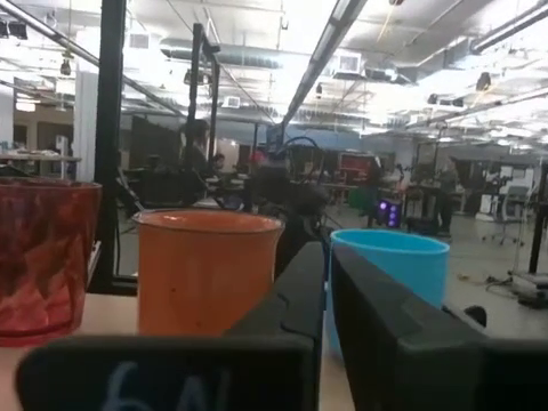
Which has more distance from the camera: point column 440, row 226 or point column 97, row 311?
point column 440, row 226
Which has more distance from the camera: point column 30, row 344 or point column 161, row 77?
point column 161, row 77
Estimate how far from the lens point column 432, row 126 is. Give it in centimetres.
538 cm
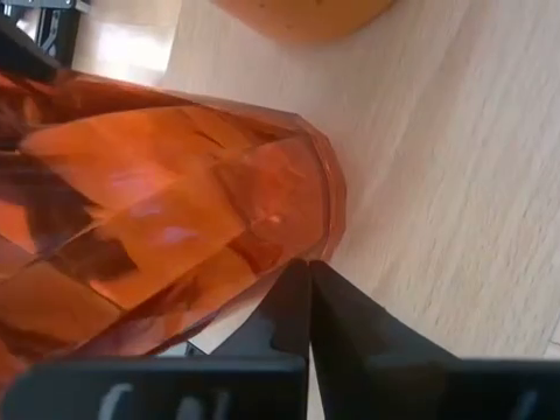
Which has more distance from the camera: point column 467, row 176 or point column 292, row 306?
point column 467, row 176
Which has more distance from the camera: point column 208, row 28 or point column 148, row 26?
point column 148, row 26
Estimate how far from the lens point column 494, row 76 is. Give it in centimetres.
12 cm
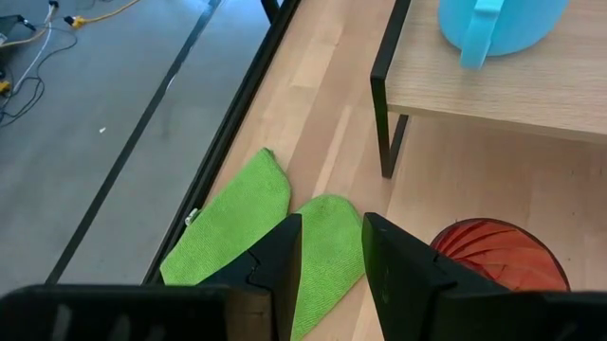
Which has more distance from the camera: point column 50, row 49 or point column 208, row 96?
point column 50, row 49
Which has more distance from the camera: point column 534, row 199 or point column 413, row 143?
point column 413, row 143
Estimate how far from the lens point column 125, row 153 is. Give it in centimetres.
183 cm
